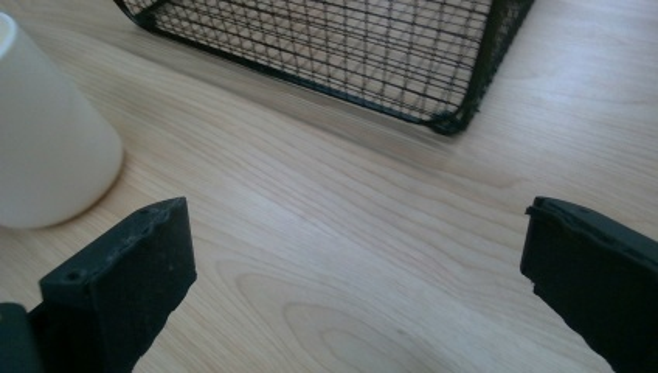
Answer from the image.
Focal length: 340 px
> What distance separates point (474, 350) from the camera? Answer in mm.
146 mm.
> Not the pixel distance, the real one: how far is point (427, 202) from point (425, 322)? Answer in mm.
64 mm.
> checking depth order, point (197, 319) or point (233, 122) nearer the camera?
Point (197, 319).
